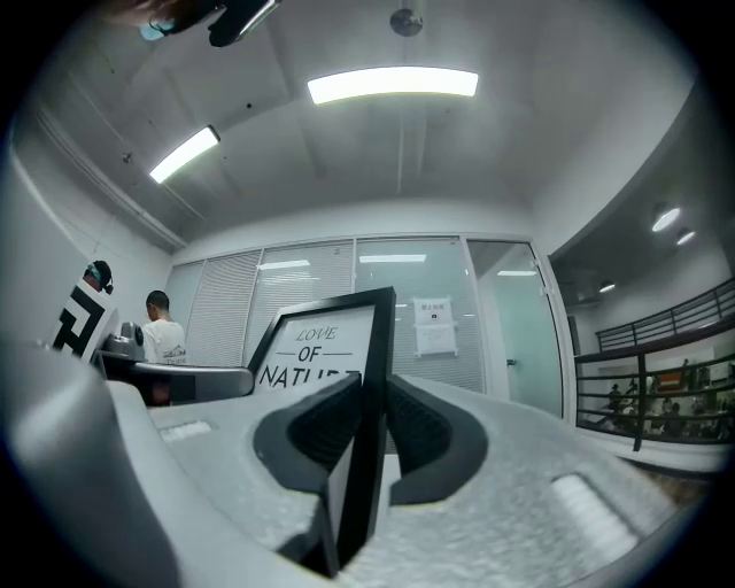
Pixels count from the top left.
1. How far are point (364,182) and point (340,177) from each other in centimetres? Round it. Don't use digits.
Thirty-seven centimetres
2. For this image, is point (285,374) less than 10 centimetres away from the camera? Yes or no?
No
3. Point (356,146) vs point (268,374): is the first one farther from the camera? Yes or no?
Yes
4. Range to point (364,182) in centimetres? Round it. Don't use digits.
Two hundred five centimetres
